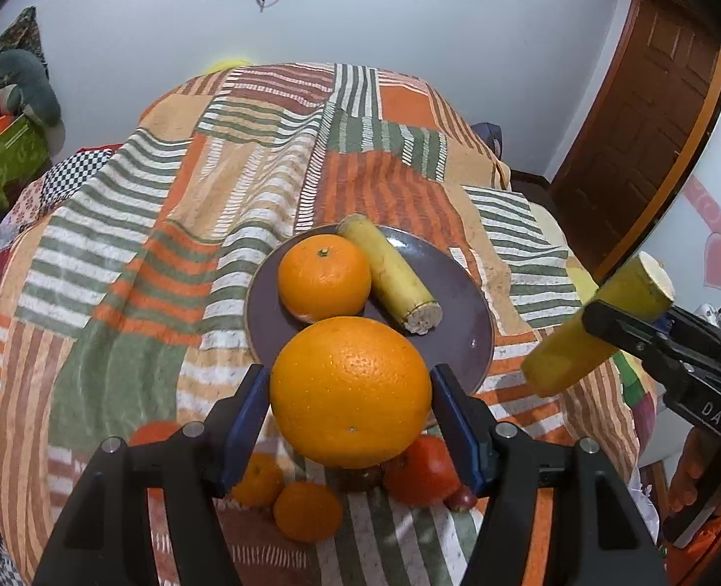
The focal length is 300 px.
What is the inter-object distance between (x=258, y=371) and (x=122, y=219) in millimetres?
270

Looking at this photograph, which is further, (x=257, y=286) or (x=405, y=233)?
(x=405, y=233)

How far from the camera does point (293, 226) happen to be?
11.37 inches

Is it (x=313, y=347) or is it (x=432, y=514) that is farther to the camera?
(x=432, y=514)

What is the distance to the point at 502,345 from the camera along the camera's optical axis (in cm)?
23.9

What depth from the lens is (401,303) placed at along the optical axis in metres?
0.218

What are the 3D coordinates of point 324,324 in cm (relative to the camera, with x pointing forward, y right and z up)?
(11.0, -1.3, -1.1)

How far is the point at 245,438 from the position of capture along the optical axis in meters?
0.080

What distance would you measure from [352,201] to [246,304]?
0.176 meters

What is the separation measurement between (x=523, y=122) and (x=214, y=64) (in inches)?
68.04

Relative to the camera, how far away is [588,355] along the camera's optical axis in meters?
0.133

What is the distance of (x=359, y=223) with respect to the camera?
9.92 inches

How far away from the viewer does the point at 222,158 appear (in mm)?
338

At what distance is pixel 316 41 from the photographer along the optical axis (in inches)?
36.26

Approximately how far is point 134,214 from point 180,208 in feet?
0.215

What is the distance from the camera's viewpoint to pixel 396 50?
3.354 feet

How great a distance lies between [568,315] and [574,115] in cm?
213.1

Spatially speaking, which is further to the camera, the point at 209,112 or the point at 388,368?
the point at 209,112

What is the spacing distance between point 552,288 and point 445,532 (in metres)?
0.295

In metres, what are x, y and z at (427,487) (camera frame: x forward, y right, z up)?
(0.134, 0.036, -0.103)

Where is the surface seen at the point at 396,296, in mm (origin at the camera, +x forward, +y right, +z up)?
(221, 26, -2)

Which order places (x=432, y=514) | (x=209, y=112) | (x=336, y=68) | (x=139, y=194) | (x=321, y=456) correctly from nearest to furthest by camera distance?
(x=321, y=456)
(x=432, y=514)
(x=139, y=194)
(x=209, y=112)
(x=336, y=68)

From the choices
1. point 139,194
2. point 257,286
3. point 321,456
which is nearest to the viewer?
point 321,456
